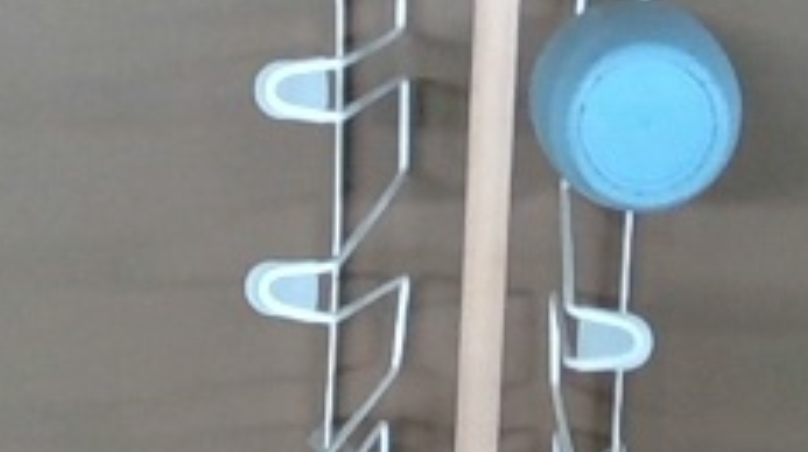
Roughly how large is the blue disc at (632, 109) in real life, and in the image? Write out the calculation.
Actual span ≈ 6.7 cm
Edges: (564, 178), (710, 32)
Apparent span = √((710 − 564)² + (178 − 32)²) = 206 px
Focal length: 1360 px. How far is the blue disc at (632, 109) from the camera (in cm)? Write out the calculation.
Depth = focal length × actual span ÷ apparent span = 1360 × 6.7 ÷ 206 = 44.2 cm
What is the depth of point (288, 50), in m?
0.595
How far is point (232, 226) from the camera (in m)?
0.610
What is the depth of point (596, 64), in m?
0.435
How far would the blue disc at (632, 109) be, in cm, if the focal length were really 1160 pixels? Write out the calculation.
Depth = focal length × actual span ÷ apparent span = 1160 × 6.7 ÷ 206 = 37.7 cm
